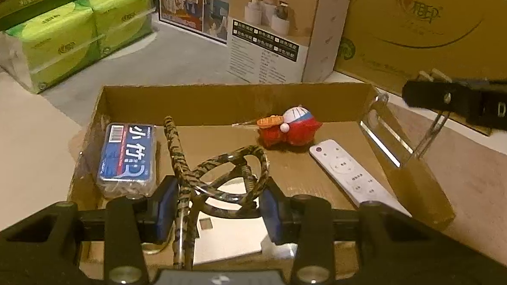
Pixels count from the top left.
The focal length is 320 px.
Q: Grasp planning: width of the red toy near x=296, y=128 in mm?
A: 40
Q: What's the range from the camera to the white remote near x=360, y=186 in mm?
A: 309
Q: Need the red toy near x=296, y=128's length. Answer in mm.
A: 67
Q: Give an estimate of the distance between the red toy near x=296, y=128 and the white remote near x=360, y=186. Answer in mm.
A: 97
